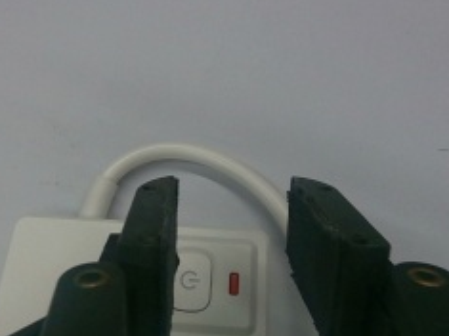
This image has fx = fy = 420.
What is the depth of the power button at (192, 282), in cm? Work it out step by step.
True size ≈ 1.8 cm
Endpoints: (192, 251), (192, 312)
Apparent size = 312 - 251 = 61 px
Depth = focal length * true size / apparent size = 420 * 1.8 / 61 = 12.4 cm
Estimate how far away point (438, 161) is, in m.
0.168
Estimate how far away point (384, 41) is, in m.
0.193
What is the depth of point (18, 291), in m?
0.129
